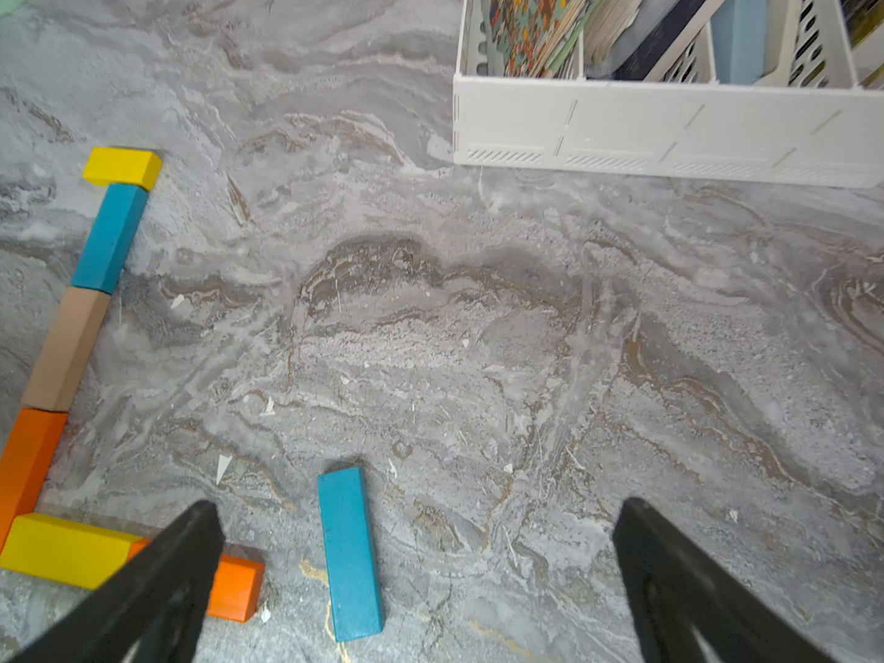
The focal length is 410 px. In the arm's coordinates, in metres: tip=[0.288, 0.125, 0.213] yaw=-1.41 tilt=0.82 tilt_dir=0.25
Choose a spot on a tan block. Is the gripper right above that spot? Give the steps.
Tan block: pixel (62, 362)
Where the gripper would land: (452, 477)
Offset right in the image ≈ -0.302 m
Offset up in the image ≈ 0.072 m
Image right, in the arm's axes = (cos(yaw), sin(yaw)) = (cos(-1.41), sin(-1.41)) = (0.160, -0.987)
Image up, in the arm's axes = (-sin(yaw), cos(yaw)) = (0.987, 0.160)
Move = offset right * image right + offset up * image up = -0.302 * (0.160, -0.987) + 0.072 * (0.987, 0.160) = (0.023, 0.310) m
Goal = tip + move = (0.288, 0.125) + (0.023, 0.310) = (0.311, 0.435) m
Length of the move = sqrt(0.023^2 + 0.310^2) = 0.311 m
Lined up (within 0.02 m)? 0.311 >= 0.02, so no
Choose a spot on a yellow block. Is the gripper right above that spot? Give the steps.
Yellow block: pixel (74, 553)
Where the gripper would land: (452, 477)
Offset right in the image ≈ -0.255 m
Offset up in the image ≈ -0.049 m
Image right, in the arm's axes = (cos(yaw), sin(yaw)) = (cos(-1.41), sin(-1.41)) = (0.160, -0.987)
Image up, in the arm's axes = (-sin(yaw), cos(yaw)) = (0.987, 0.160)
Move = offset right * image right + offset up * image up = -0.255 * (0.160, -0.987) + (-0.049) * (0.987, 0.160) = (-0.089, 0.244) m
Goal = tip + move = (0.288, 0.125) + (-0.089, 0.244) = (0.199, 0.369) m
Length of the move = sqrt((-0.089)^2 + 0.244^2) = 0.260 m
Lined up (within 0.02 m)? 0.260 >= 0.02, so no
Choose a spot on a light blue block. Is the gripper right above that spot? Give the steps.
Light blue block: pixel (357, 615)
Where the gripper would land: (452, 477)
Offset right in the image ≈ -0.059 m
Offset up in the image ≈ -0.075 m
Image right, in the arm's axes = (cos(yaw), sin(yaw)) = (cos(-1.41), sin(-1.41)) = (0.160, -0.987)
Image up, in the arm's axes = (-sin(yaw), cos(yaw)) = (0.987, 0.160)
Move = offset right * image right + offset up * image up = -0.059 * (0.160, -0.987) + (-0.075) * (0.987, 0.160) = (-0.083, 0.046) m
Goal = tip + move = (0.288, 0.125) + (-0.083, 0.046) = (0.205, 0.171) m
Length of the move = sqrt((-0.083)^2 + 0.046^2) = 0.095 m
Lined up (within 0.02 m)? 0.095 >= 0.02, so no
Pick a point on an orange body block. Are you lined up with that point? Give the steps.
Orange body block: pixel (13, 492)
Where the gripper would land: (452, 477)
Offset right in the image ≈ -0.313 m
Offset up in the image ≈ -0.015 m
Image right, in the arm's axes = (cos(yaw), sin(yaw)) = (cos(-1.41), sin(-1.41)) = (0.160, -0.987)
Image up, in the arm's axes = (-sin(yaw), cos(yaw)) = (0.987, 0.160)
Move = offset right * image right + offset up * image up = -0.313 * (0.160, -0.987) + (-0.015) * (0.987, 0.160) = (-0.065, 0.307) m
Goal = tip + move = (0.288, 0.125) + (-0.065, 0.307) = (0.223, 0.432) m
Length of the move = sqrt((-0.065)^2 + 0.307^2) = 0.314 m
Lined up (within 0.02 m)? 0.314 >= 0.02, so no
